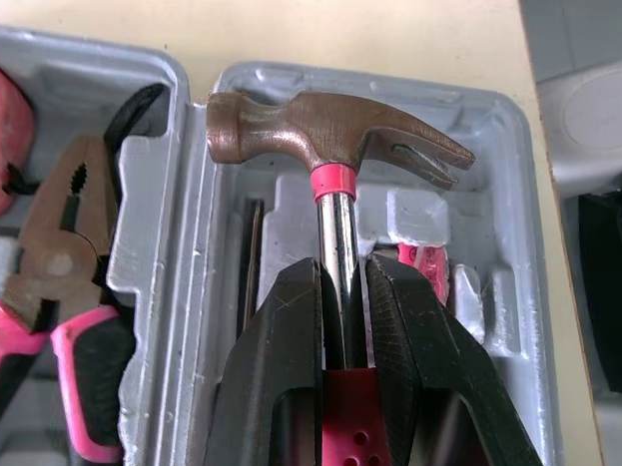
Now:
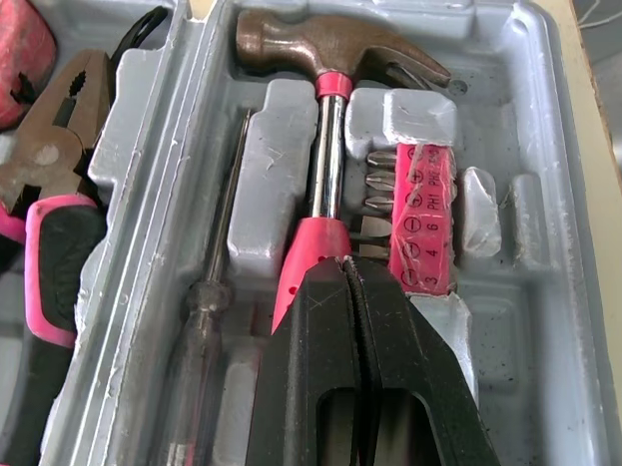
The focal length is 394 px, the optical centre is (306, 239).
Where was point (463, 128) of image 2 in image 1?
[450, 216]
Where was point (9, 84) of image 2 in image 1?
[0, 179]
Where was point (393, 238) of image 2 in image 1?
hidden
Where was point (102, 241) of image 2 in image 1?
[135, 357]
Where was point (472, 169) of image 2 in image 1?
[461, 266]
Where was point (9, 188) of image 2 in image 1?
[25, 304]
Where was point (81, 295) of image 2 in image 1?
[123, 414]
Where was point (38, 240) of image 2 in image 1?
[73, 365]
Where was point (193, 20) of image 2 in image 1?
[195, 104]
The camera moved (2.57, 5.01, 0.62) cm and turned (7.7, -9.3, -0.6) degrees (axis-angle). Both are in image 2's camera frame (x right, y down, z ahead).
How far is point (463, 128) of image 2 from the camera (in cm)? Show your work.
Same point in image 1: (450, 216)
Lens distortion: small
Without the rotation = (450, 216) rotated by (-7.7, 9.3, 0.6) degrees = (528, 271)
Disparity in y = 271 - 128 = 143 px
Pixels from centre = 271 - 239 = 32 px
Depth = (focal length * move down - pixels from centre * move ahead) / disparity = (394 * 5.01 - 32 * 0.62) / 143 = (1973.94 - 19.84) / 143 = 1954.1 / 143 = 13.7 cm
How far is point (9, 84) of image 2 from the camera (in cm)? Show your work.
Same point in image 1: (0, 179)
Lens distortion: small
Without the rotation = (0, 179) rotated by (-7.7, 9.3, 0.6) degrees = (95, 233)
Disparity in y = 233 - 84 = 149 px
Pixels from centre = 233 - 239 = -6 px
Depth = (focal length * move down - pixels from centre * move ahead) / disparity = (394 * 5.01 - (-6) * 0.62) / 149 = (1973.94 - (-3.72)) / 149 = 1977.66 / 149 = 13.3 cm
